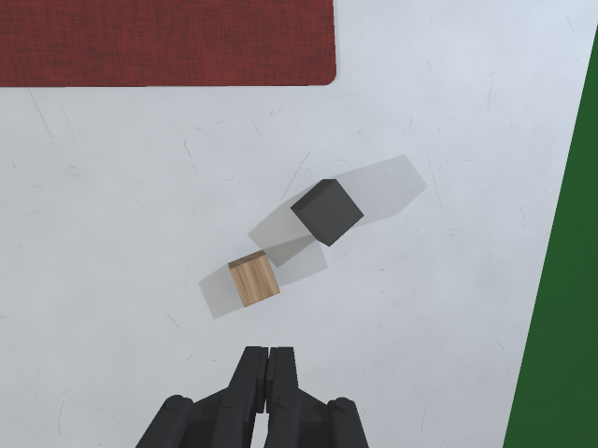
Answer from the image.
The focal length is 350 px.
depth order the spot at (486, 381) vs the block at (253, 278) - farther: The spot at (486, 381).
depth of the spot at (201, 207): 29 cm.
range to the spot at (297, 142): 30 cm.
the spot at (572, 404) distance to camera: 128 cm.
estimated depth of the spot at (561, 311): 122 cm.
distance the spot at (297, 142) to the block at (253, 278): 12 cm.
